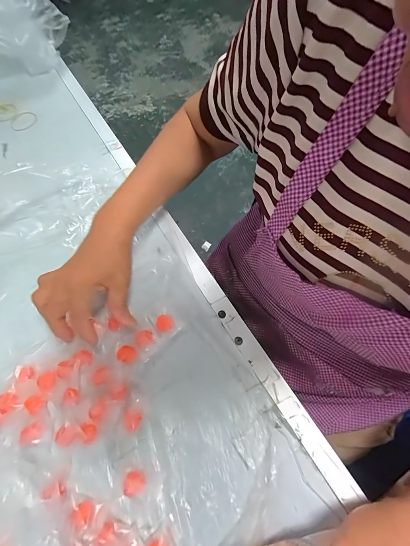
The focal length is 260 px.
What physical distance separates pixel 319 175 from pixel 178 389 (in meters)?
0.268

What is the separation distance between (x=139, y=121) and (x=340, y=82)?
168.0 cm

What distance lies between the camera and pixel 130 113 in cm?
163.5

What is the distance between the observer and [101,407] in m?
0.278

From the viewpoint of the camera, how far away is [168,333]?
0.323m

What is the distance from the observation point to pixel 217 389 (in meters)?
0.302

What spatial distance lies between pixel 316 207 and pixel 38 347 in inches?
13.86

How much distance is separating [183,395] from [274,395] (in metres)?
0.106

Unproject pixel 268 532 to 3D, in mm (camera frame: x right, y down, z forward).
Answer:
(62, 252, 250)

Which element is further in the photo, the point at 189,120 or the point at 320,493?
the point at 189,120

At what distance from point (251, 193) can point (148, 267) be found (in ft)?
3.391

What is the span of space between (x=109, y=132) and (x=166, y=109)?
1.384 m

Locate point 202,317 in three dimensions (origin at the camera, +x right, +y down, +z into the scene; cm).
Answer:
(-0.4, 5.8, 33.6)

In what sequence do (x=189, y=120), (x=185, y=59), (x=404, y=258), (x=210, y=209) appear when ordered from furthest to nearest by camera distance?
(x=185, y=59) > (x=210, y=209) > (x=189, y=120) > (x=404, y=258)

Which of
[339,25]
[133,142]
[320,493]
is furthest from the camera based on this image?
[133,142]

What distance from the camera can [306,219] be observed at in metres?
0.221

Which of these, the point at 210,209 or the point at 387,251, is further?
the point at 210,209

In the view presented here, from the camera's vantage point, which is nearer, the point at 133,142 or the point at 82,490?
the point at 82,490

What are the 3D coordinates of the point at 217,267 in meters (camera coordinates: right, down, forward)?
(0.021, -0.009, 0.444)

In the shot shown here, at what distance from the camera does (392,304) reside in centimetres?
20.7

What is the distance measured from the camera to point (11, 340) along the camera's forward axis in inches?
12.89

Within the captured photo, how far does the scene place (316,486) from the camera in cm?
26.5

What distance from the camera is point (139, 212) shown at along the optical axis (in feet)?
1.025
